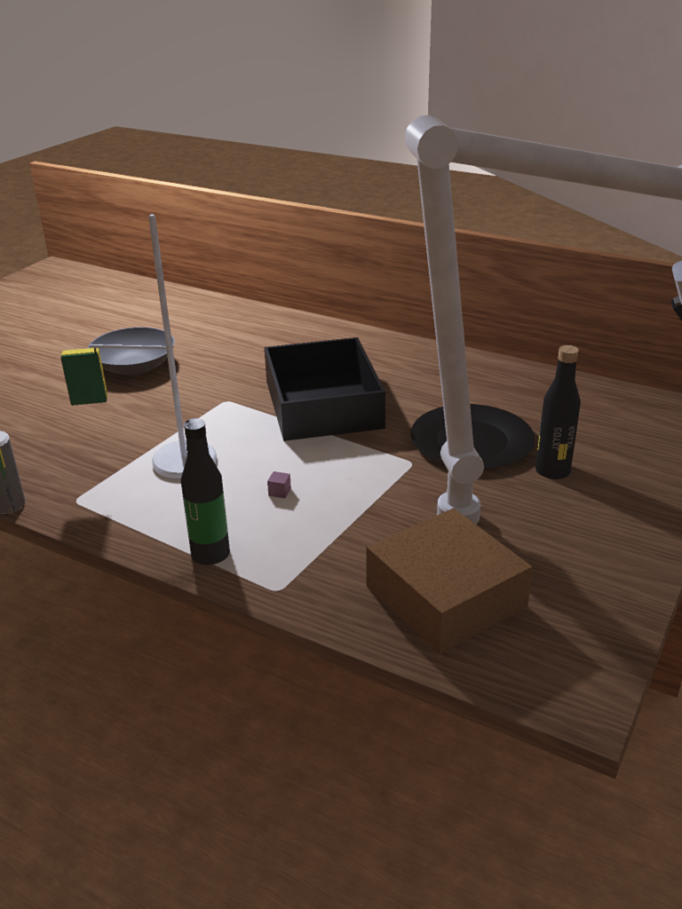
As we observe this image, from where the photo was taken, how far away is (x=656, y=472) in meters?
1.548

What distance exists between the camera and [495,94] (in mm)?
5630

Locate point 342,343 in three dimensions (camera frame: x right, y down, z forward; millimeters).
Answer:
(3, -225, 1832)

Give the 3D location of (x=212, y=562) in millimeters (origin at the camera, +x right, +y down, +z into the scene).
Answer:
(-194, 163, 1361)

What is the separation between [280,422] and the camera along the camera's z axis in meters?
1.673

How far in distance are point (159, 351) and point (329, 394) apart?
414 millimetres

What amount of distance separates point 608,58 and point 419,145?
418.8 centimetres

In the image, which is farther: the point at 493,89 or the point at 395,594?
the point at 493,89

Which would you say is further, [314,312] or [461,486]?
[314,312]

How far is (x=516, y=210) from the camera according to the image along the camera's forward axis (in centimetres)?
523.8

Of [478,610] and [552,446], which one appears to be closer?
[478,610]

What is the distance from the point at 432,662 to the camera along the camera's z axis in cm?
118.7

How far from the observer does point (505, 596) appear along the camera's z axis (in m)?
1.228

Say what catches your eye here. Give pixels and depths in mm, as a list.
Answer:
- plate (489, 434): 1655 mm
- cube (279, 485): 1492 mm

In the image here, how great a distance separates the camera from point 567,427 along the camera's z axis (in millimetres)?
1482

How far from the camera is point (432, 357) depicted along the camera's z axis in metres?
1.931

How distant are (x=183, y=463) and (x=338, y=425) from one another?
29.4 centimetres

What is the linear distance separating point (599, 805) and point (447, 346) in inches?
46.44
